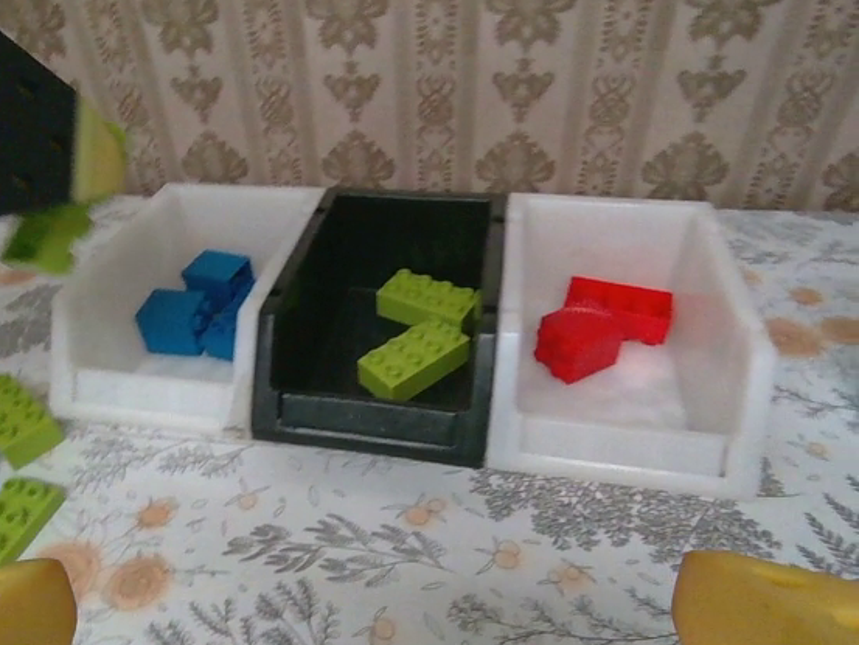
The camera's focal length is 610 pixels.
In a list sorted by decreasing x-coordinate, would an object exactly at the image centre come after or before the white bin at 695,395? after
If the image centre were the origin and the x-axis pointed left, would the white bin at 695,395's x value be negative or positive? negative
